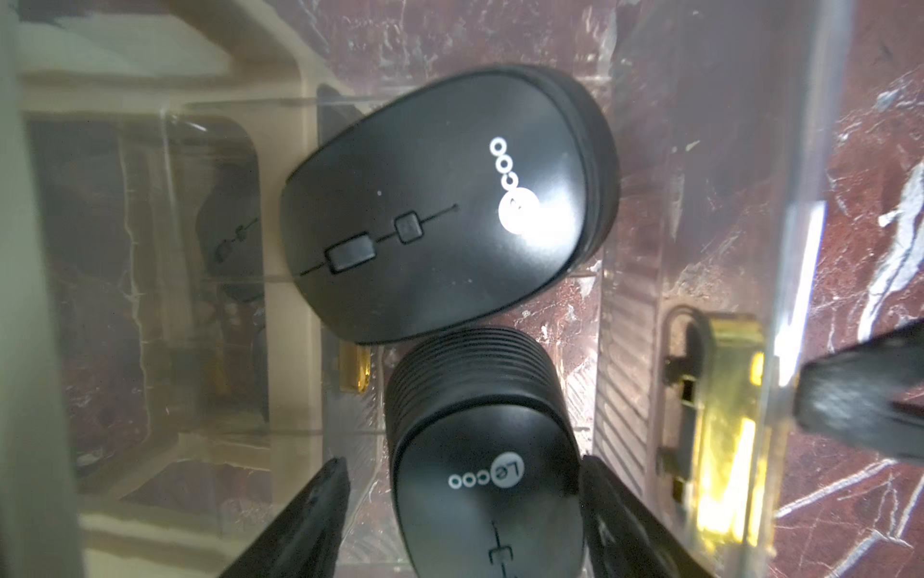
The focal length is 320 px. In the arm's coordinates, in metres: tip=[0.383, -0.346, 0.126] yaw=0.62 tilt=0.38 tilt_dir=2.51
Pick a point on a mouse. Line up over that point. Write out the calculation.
Mouse: at (482, 448)
Going straight down, the gripper lands at: (461, 470)
Offset right in the image ≈ 0.006 m
Offset up in the image ≈ 0.009 m
Image right, in the arm's axes = (cos(yaw), sin(yaw)) = (cos(0.62), sin(0.62)) = (0.814, 0.581)
Image up, in the arm's axes = (-sin(yaw), cos(yaw)) = (-0.581, 0.814)
Move = offset right × image right + offset up × image up = 0.006 × (0.814, 0.581) + 0.009 × (-0.581, 0.814) = (0.000, 0.011) m
New position = tip + move = (0.383, -0.346) + (0.000, 0.011) = (0.383, -0.335) m
Length of the move = √(0.000² + 0.011²) = 0.011 m
Already lined up (within 0.02 m)? 0.011 < 0.02, so yes
